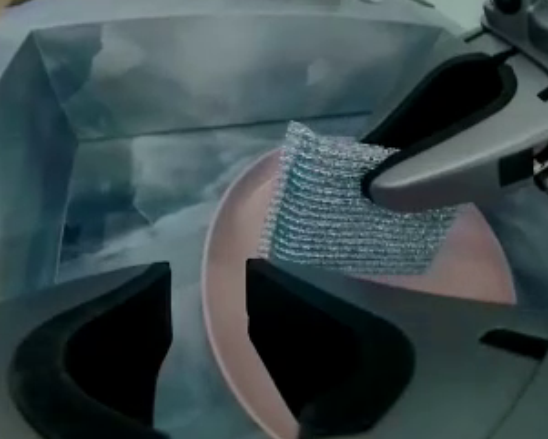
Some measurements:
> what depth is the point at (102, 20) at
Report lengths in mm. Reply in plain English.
From the lens, the point at (102, 20) is about 126 mm away.
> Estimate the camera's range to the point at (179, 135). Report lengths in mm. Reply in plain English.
The camera sees the point at (179, 135) at a depth of 252 mm.
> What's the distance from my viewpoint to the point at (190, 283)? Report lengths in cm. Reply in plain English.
The z-distance from the camera to the point at (190, 283) is 19.3 cm.
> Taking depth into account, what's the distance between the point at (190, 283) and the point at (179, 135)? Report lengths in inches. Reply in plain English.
The point at (190, 283) and the point at (179, 135) sit about 5.7 in from each other.
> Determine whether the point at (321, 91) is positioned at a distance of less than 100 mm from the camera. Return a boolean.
false
